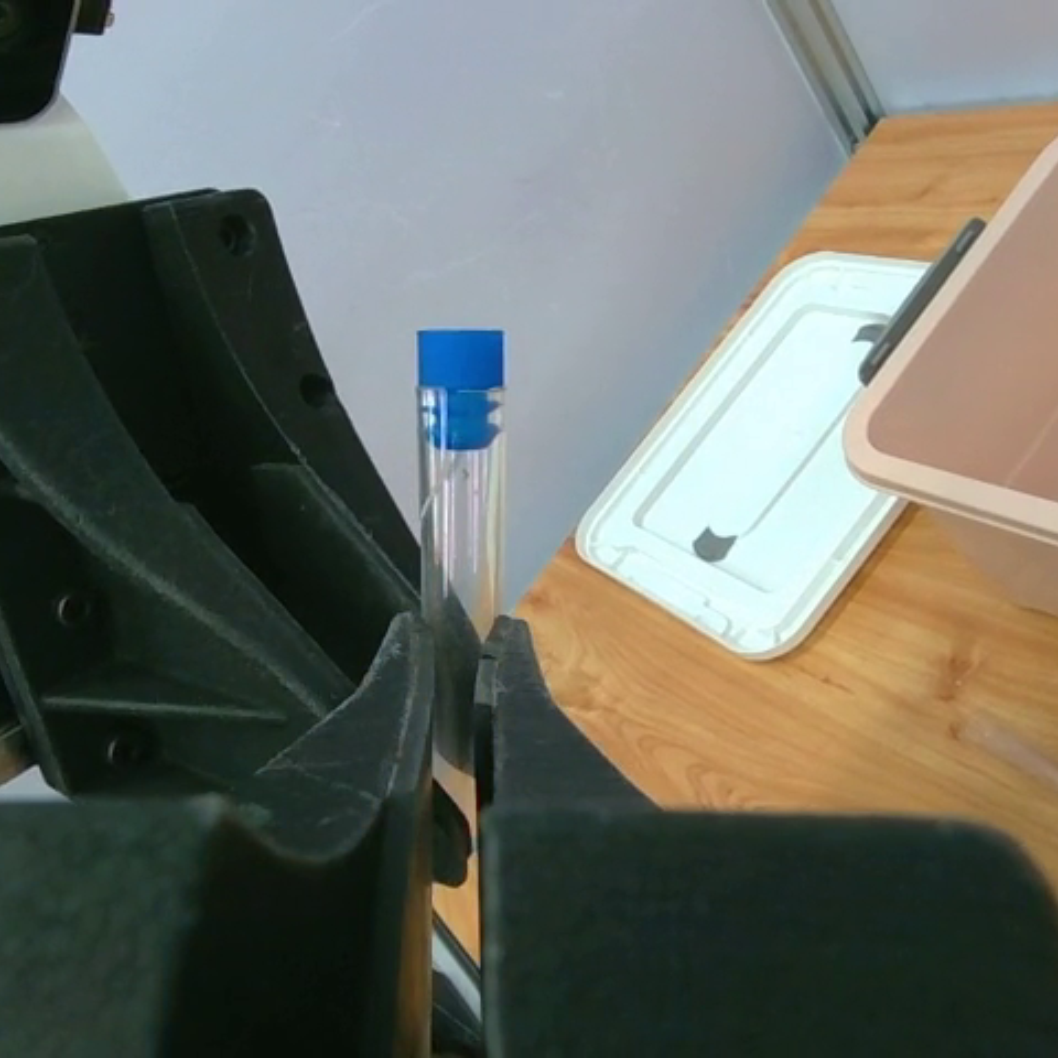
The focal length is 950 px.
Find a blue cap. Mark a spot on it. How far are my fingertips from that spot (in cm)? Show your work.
Where the fingertips would meet: pixel (468, 648), depth ≈ 14.9 cm
Blue cap: pixel (459, 353), depth ≈ 13.4 cm
Forward = object depth − fingertip depth = 13.4 − 14.9 = -1.5 cm
Right of the fingertips ≈ -0.1 cm
Down from the fingertips ≈ -4.3 cm
Distance = √(forward² + right² + down²) = √((-1.5)² + (-0.1)² + (-4.3)²) = 4.6 cm
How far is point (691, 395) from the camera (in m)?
0.725
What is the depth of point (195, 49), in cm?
55.8
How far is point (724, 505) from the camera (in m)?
0.645
